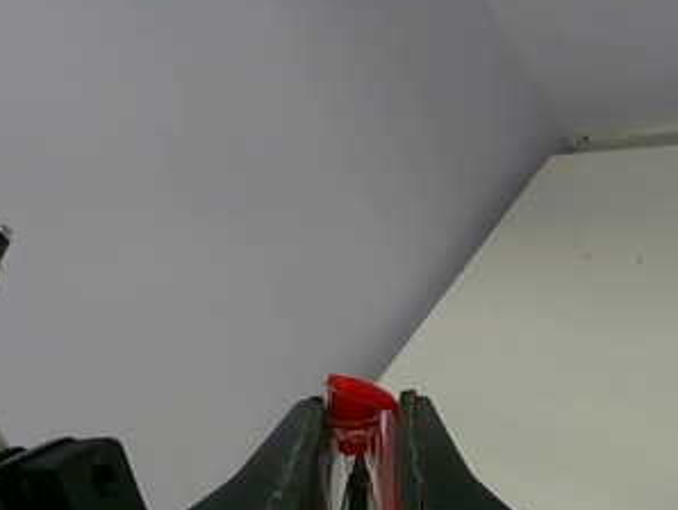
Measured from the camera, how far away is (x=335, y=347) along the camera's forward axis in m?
0.727

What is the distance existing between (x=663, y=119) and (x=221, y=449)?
469 mm

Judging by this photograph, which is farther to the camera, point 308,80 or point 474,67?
point 474,67

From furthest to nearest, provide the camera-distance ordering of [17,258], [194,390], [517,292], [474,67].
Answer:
[474,67], [517,292], [194,390], [17,258]

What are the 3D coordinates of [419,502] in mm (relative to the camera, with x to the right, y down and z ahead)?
(9, 27, 98)

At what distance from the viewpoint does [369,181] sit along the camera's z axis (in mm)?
738

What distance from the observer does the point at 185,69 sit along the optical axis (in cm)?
65.4

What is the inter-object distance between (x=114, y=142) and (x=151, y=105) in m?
0.037

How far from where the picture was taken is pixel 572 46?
2.593 feet

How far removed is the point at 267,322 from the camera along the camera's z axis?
69.4 cm

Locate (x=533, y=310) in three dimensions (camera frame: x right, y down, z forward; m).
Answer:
(0.149, 0.043, 0.681)

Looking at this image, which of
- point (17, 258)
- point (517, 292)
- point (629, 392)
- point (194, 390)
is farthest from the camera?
point (517, 292)

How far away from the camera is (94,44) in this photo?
620mm

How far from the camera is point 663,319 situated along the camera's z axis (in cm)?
58.2

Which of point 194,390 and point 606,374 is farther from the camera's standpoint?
point 194,390

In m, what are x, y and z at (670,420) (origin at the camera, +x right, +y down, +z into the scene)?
(0.195, 0.097, 0.514)

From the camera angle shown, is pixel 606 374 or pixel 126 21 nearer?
pixel 606 374

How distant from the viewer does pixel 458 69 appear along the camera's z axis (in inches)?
30.75

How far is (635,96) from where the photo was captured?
0.783 m

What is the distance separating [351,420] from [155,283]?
1.713 ft

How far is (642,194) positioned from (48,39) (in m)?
0.453

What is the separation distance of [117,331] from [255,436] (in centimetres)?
13.7

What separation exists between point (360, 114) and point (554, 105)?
218 mm
